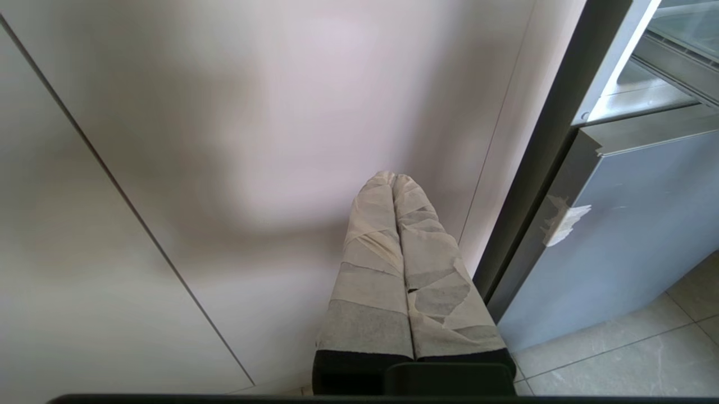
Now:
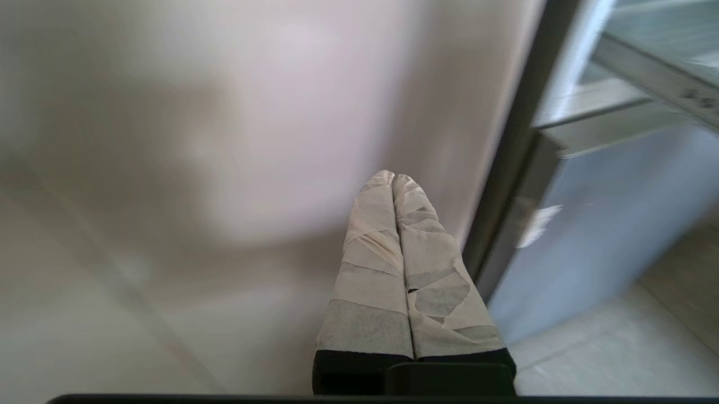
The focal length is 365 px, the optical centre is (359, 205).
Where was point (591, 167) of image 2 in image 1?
[627, 169]
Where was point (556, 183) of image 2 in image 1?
[589, 183]
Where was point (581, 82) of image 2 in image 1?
[623, 81]
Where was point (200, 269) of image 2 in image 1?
[228, 248]
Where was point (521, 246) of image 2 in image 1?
[548, 245]
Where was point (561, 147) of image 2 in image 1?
[601, 145]
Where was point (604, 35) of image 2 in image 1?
[650, 34]
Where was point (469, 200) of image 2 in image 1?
[497, 197]
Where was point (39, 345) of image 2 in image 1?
[78, 309]
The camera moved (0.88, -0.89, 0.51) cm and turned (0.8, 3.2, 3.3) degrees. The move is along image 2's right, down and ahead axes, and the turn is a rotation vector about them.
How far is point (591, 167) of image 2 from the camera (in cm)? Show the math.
Match in image 1: (627, 169)
Lens distortion: small
With the camera's turn undone = (627, 169) rotated by (-0.8, -3.2, -3.3) degrees = (594, 161)
Shift in y = 161 - 167 = -6 px, too small to triangulate
Depth ≈ 50.3 cm
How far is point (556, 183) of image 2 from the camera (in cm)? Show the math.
Match in image 1: (589, 183)
Lens distortion: small
With the camera's turn undone = (589, 183) rotated by (-0.8, -3.2, -3.3) degrees = (560, 177)
Shift in y = 177 - 183 = -6 px, too small to triangulate
Depth ≈ 50.0 cm
